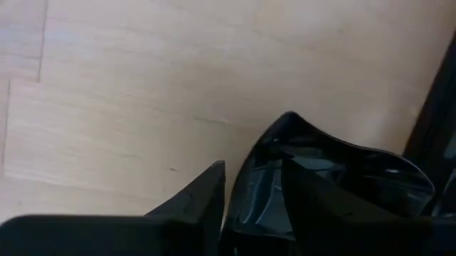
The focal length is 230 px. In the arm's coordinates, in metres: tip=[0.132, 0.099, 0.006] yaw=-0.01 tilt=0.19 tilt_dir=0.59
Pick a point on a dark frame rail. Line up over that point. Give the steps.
Dark frame rail: at (438, 114)
Where the gripper would land: (244, 157)
Error right in the image ≈ 0.102 m
Error up in the image ≈ 0.024 m
Image right, in the arm's axes = (cos(yaw), sin(yaw)) = (cos(-0.01), sin(-0.01)) = (1.000, -0.010)
Image up, in the arm's axes = (-sin(yaw), cos(yaw)) = (0.010, 1.000)
Move = error right × image right + error up × image up = 0.102 × (1.000, -0.010) + 0.024 × (0.010, 1.000) = (0.102, 0.023) m
Target = tip + move = (0.132, 0.099) + (0.102, 0.023) = (0.234, 0.122) m
Distance to move = √(0.102² + 0.023²) = 0.105 m
Already lined up (within 0.02 m)? 0.105 ≥ 0.02, so no
